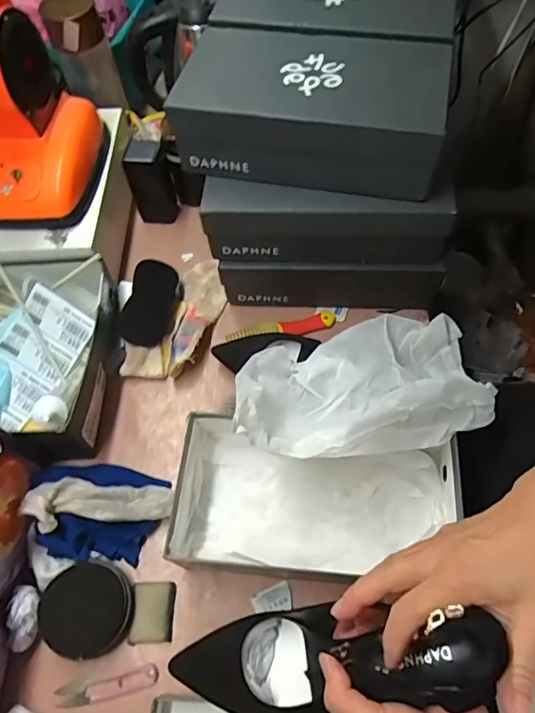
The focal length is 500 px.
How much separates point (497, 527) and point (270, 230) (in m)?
0.412

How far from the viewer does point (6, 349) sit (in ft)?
2.222

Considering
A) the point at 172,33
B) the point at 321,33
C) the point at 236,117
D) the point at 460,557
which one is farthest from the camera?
the point at 172,33

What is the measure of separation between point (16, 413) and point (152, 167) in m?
0.391

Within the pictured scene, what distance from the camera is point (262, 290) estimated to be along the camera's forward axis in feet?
2.311

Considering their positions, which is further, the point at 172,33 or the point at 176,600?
the point at 172,33

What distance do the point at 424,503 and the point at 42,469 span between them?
0.446 m

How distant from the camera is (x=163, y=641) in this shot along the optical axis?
0.543 metres

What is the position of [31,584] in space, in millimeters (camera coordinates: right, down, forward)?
(-256, 247, 557)

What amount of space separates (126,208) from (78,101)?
0.157 metres

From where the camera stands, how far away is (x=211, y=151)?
1.879ft

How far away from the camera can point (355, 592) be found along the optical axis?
35.2 cm

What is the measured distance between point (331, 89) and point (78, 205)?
36.6 cm

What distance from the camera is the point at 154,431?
654 mm

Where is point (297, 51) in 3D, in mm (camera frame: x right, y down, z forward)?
(34, -343, 553)

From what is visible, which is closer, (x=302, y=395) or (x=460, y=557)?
(x=460, y=557)

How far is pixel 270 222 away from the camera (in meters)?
0.596

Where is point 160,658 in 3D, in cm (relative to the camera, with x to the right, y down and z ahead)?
(-11.2, 31.5, 53.6)

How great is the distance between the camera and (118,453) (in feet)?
2.121

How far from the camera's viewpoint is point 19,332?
0.679 meters

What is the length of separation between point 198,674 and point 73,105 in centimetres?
70.9

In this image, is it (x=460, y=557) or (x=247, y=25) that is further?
(x=247, y=25)

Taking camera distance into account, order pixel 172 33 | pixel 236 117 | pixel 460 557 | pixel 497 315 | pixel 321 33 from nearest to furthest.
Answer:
pixel 460 557 < pixel 236 117 < pixel 321 33 < pixel 172 33 < pixel 497 315
